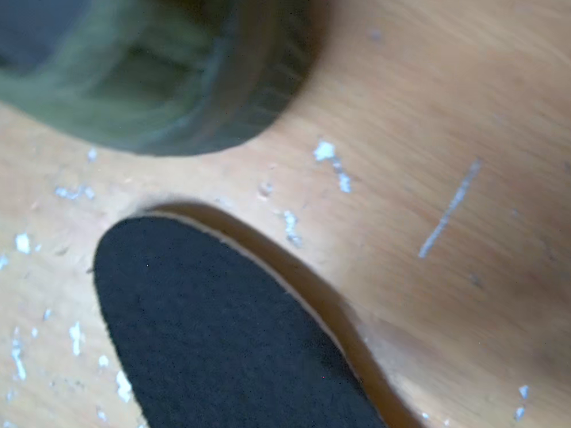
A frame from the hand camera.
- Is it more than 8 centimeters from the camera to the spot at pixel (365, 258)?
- Yes
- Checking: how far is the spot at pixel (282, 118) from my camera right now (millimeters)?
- The spot at pixel (282, 118) sits about 121 millimeters away.
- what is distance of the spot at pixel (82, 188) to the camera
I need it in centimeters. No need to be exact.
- I'd estimate 14 centimeters.
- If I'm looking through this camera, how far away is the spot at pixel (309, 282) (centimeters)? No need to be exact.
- Estimated at 13 centimeters.
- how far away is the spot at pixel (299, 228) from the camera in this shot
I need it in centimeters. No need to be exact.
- Roughly 12 centimeters from the viewpoint.
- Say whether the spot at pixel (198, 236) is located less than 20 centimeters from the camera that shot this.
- Yes
